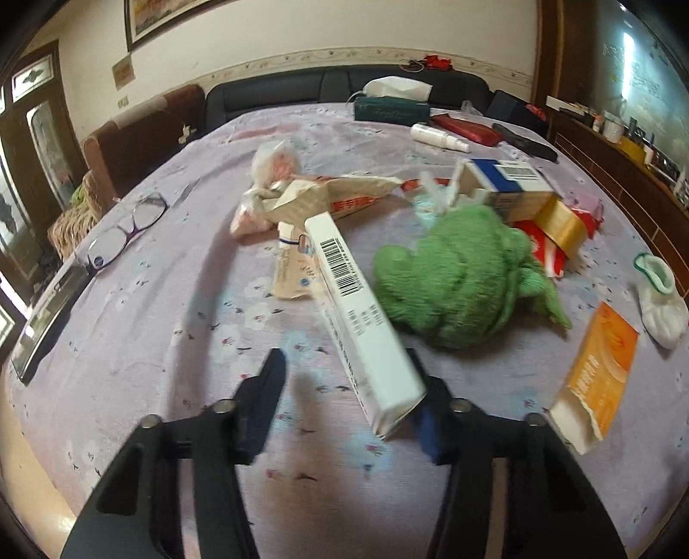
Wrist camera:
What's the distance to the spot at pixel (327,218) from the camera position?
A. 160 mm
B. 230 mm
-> A
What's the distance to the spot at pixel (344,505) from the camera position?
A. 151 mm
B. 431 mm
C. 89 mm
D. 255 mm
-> C
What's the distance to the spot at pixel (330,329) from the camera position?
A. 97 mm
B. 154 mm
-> B
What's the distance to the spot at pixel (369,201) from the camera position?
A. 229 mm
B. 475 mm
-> A
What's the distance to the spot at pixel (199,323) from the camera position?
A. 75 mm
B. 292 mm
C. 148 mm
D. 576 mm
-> C
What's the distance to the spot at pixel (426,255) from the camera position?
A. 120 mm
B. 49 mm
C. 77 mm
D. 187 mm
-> A
